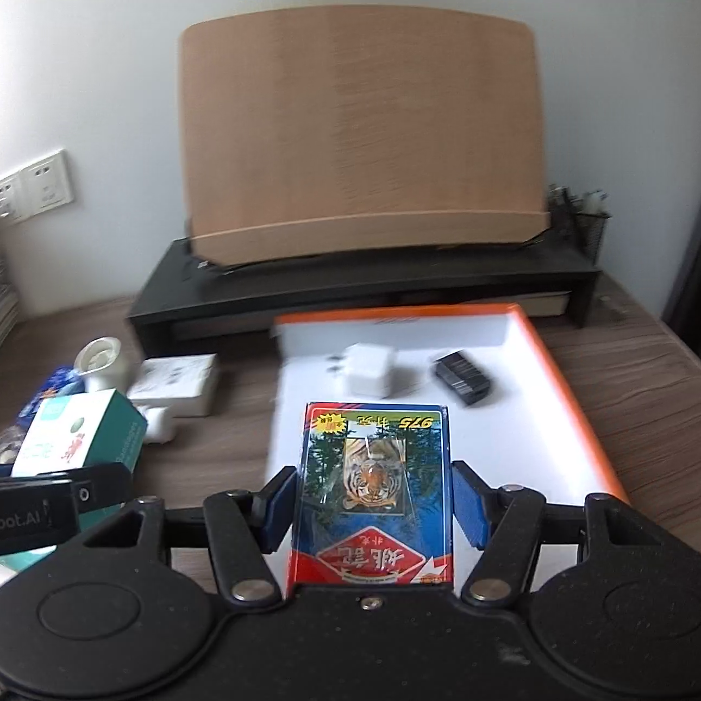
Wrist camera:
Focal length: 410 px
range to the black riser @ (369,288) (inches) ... 14.0
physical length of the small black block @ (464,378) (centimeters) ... 5.1
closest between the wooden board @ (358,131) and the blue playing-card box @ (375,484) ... blue playing-card box
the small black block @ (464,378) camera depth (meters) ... 0.332
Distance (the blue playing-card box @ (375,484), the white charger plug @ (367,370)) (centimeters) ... 20.5
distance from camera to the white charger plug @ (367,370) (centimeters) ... 33.2
